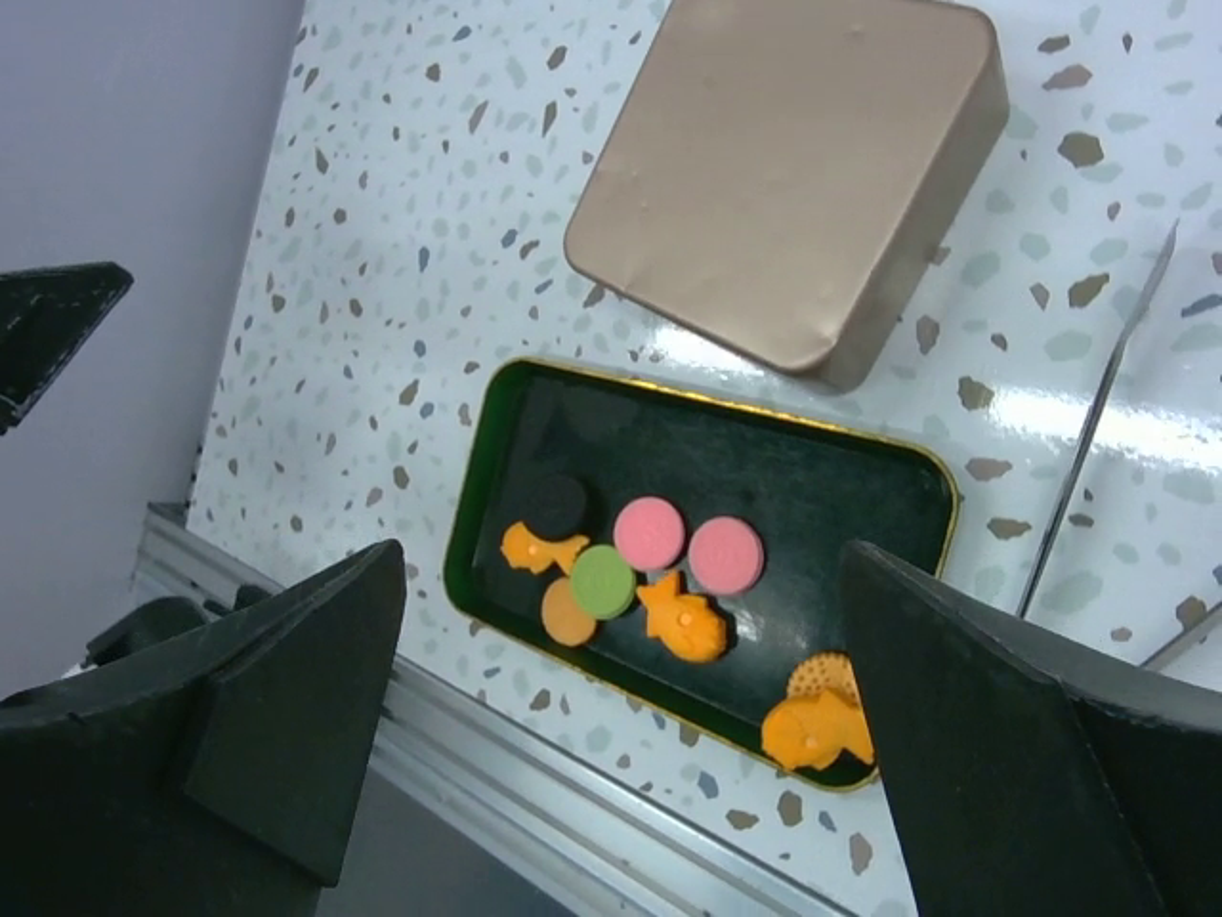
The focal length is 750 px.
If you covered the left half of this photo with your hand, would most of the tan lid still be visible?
yes
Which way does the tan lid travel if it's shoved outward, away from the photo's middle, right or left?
right
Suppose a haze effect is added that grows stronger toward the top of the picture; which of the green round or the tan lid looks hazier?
the tan lid
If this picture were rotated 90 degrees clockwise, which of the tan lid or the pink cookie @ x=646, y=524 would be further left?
the pink cookie
